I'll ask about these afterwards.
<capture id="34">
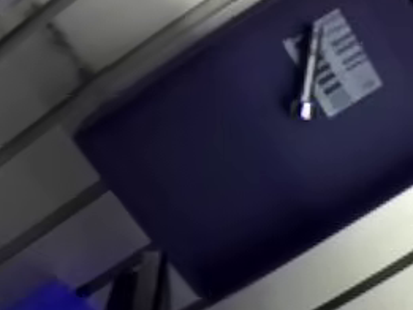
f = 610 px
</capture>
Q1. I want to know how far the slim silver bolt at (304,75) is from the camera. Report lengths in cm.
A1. 31.9 centimetres

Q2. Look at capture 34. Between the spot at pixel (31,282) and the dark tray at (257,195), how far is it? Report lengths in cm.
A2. 15.6 centimetres

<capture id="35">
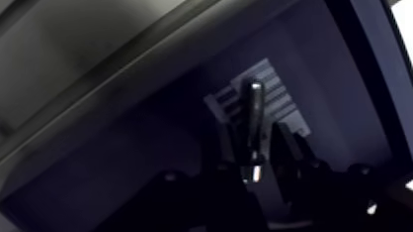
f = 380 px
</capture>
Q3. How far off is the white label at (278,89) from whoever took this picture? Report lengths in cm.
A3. 18.0 centimetres

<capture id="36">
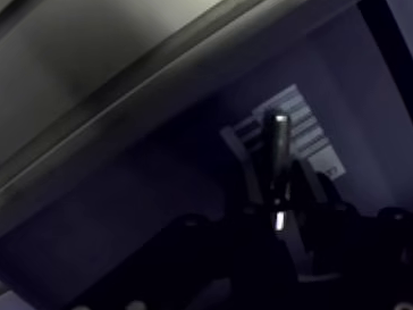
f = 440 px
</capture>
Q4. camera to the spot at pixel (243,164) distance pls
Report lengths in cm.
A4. 17.5 centimetres

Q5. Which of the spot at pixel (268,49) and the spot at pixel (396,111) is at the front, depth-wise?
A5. The spot at pixel (268,49)

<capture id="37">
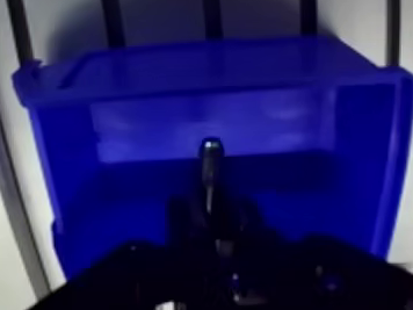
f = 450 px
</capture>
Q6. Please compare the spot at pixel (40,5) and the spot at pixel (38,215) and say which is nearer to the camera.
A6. The spot at pixel (40,5)

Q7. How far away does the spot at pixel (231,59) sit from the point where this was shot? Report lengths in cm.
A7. 18.8 centimetres

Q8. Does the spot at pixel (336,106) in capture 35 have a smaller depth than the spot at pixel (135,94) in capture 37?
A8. No

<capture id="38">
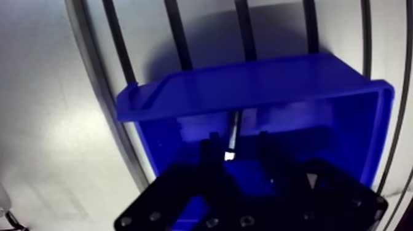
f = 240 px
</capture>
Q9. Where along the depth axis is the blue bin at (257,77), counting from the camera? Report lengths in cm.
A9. 14.0 centimetres

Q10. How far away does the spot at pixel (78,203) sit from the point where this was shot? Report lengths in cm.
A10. 28.0 centimetres

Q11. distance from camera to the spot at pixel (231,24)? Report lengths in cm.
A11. 16.0 centimetres

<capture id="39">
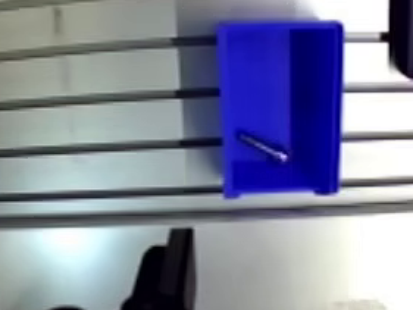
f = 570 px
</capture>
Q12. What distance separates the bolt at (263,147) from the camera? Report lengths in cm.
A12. 54.3 centimetres

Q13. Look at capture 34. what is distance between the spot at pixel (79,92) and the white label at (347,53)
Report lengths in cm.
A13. 15.0 centimetres

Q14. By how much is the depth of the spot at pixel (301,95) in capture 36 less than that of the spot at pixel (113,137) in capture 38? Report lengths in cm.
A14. 4.4 centimetres

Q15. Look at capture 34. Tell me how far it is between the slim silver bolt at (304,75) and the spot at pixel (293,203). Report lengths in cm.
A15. 7.7 centimetres

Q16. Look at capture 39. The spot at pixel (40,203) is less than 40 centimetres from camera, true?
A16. No

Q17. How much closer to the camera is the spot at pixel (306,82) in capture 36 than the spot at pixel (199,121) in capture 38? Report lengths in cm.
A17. 3.4 centimetres

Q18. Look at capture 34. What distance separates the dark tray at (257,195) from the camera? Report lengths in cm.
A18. 34.9 centimetres

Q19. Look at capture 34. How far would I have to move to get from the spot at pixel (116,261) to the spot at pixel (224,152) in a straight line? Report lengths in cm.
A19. 9.8 centimetres

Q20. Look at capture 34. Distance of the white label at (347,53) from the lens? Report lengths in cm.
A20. 32.1 centimetres

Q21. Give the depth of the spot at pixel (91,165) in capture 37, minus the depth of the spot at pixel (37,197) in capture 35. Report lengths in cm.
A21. 4.3 centimetres

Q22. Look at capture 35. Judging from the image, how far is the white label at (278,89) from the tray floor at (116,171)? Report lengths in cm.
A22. 9.3 centimetres

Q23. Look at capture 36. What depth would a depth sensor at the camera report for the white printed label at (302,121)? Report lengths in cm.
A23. 17.4 centimetres

